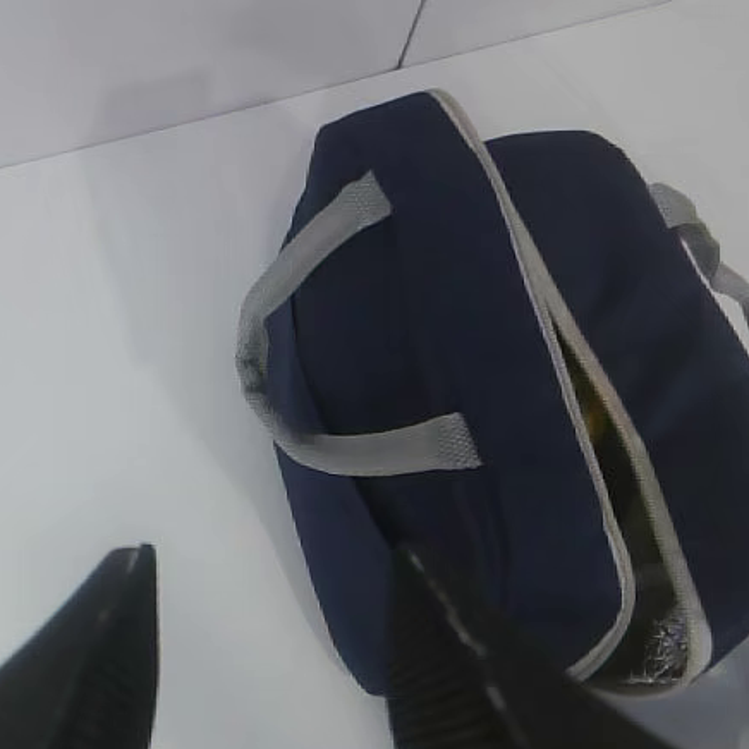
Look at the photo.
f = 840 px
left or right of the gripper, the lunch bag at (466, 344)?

From what I can see, right.

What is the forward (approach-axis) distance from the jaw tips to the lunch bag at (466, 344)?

I'd say 6.1 inches.

